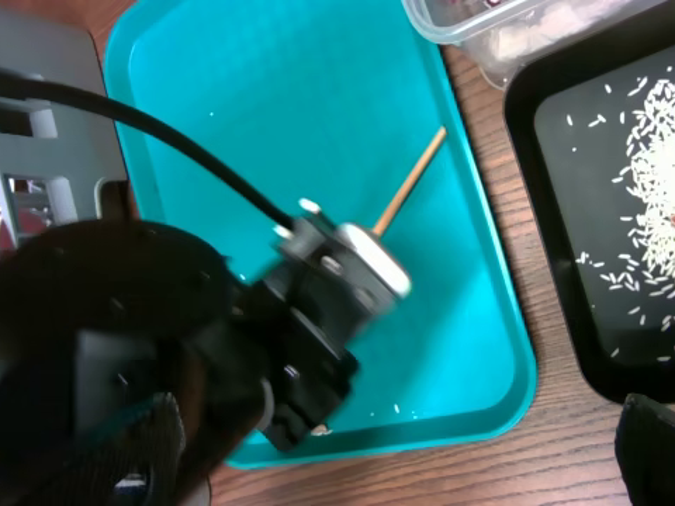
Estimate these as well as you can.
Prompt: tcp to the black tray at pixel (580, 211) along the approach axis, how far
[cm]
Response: 18.4

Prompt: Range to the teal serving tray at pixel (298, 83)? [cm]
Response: 34.6

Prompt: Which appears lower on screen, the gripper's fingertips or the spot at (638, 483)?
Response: the spot at (638, 483)

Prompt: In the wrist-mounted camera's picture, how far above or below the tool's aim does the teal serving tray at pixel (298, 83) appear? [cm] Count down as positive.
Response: -4.3

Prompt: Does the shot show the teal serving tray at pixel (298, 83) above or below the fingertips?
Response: above

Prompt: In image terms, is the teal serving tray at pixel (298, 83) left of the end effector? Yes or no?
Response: yes

